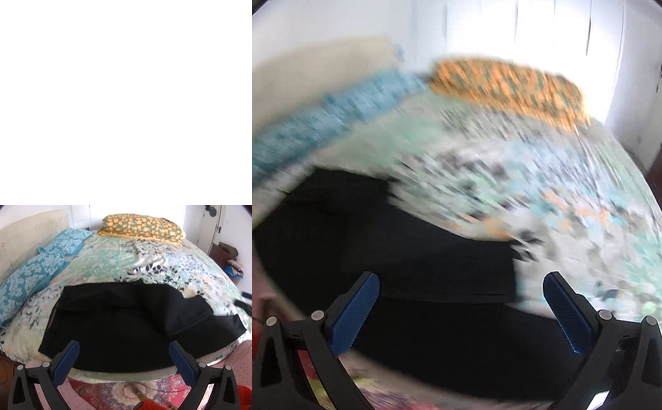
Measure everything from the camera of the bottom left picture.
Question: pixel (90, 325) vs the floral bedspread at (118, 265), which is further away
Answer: floral bedspread at (118, 265)

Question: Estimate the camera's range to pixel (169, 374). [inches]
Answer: 10.3

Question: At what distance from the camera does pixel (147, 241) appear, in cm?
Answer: 97.0

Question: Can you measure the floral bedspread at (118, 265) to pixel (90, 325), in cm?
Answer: 43.9

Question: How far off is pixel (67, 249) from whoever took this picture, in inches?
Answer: 29.4

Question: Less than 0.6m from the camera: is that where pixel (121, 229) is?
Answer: No

